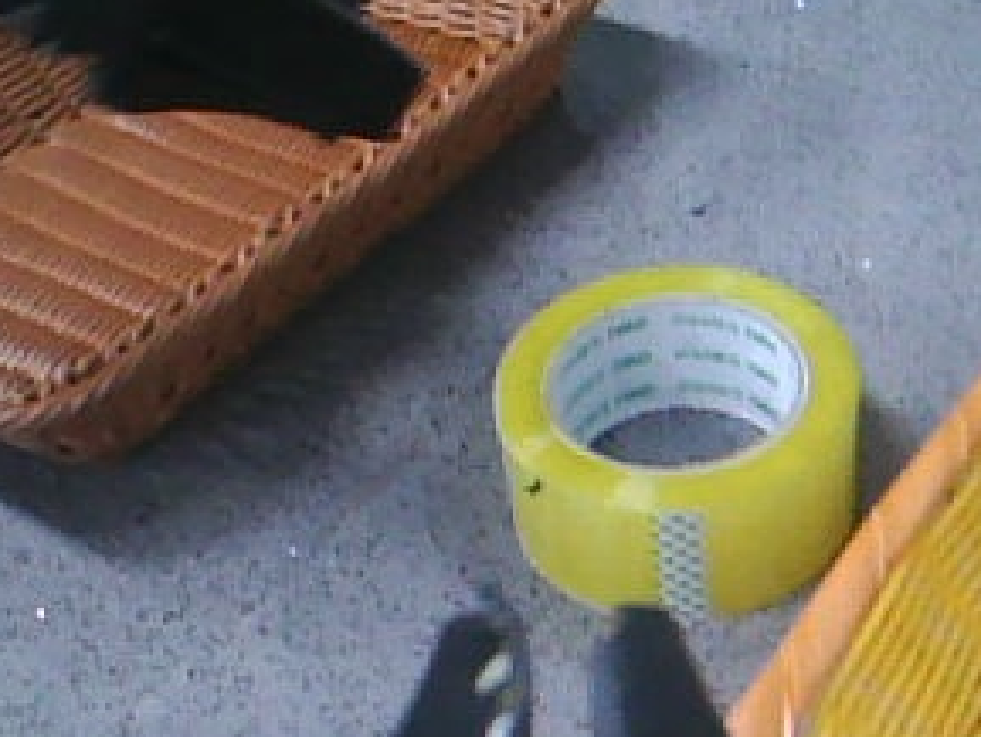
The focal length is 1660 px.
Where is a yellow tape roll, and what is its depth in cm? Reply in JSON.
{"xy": [714, 534], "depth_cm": 47.0}
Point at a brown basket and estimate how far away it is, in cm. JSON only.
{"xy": [35, 263], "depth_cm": 64.8}
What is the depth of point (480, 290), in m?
0.618
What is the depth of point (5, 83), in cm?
70.1
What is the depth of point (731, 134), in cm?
67.9
